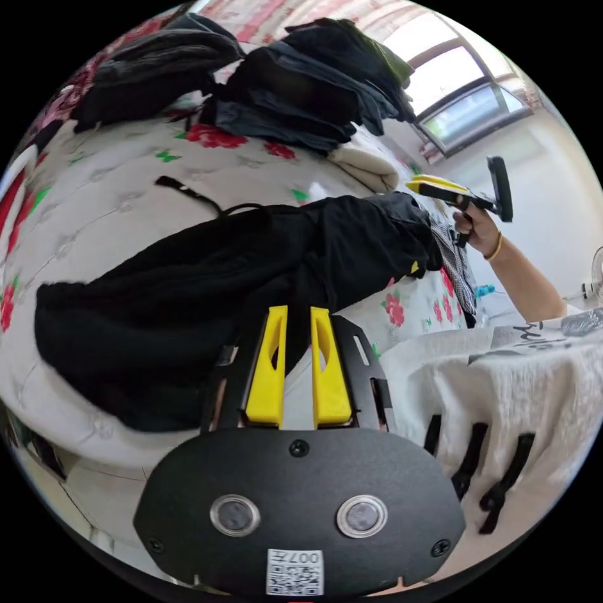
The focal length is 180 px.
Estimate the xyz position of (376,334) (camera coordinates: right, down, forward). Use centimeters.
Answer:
(15.8, 6.8, 35.6)

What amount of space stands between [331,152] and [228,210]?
1.400 feet

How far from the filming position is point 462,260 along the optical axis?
95.0 centimetres

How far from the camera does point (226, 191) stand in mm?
280

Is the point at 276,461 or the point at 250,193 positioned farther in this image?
the point at 250,193

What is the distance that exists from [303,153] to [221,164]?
284 millimetres

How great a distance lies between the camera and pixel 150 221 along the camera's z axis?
20.3 centimetres

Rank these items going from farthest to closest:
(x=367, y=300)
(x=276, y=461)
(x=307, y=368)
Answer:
1. (x=367, y=300)
2. (x=307, y=368)
3. (x=276, y=461)

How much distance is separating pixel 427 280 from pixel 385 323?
41.8 centimetres

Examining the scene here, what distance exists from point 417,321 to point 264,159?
1.993ft

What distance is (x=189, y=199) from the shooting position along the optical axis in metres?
0.242

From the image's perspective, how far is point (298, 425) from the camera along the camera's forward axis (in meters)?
0.222

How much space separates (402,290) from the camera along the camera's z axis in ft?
1.536

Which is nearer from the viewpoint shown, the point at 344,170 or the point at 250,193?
the point at 250,193

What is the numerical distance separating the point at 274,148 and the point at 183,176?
272 mm

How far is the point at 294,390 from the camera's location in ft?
0.774

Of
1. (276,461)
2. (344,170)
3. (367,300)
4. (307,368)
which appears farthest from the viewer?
(344,170)

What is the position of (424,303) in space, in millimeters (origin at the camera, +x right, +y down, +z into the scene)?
(428, 2, 541)

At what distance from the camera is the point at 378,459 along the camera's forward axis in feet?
0.131

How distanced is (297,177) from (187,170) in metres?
0.250

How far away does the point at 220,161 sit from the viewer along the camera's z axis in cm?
29.2

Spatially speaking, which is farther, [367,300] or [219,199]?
[367,300]

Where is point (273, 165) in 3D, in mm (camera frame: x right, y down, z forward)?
(-68, -325, 360)
